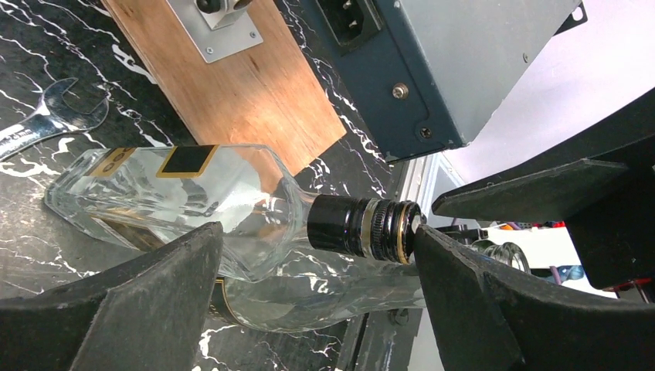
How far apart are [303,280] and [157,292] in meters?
0.124

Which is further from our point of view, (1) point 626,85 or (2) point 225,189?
(1) point 626,85

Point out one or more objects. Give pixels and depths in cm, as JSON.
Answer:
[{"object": "steel wrench", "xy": [46, 124], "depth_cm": 28.0}]

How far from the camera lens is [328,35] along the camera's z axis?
140 millimetres

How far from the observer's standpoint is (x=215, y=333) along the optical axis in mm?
346

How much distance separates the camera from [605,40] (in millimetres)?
468

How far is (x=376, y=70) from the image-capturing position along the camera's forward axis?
137mm

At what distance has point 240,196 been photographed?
0.171 metres

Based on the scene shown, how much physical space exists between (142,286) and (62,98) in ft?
0.968

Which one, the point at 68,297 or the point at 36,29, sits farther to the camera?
the point at 36,29

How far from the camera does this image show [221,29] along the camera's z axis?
405 mm

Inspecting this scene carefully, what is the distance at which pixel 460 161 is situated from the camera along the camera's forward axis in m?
0.768

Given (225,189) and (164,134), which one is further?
(164,134)

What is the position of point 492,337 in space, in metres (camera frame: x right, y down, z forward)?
(0.041, 0.036, 0.080)

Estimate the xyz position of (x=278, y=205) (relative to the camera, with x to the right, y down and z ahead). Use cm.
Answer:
(-2.2, 0.9, 17.0)

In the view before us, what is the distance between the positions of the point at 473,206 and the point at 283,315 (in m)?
0.141

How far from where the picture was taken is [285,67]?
468mm

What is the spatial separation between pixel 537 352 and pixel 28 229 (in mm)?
339
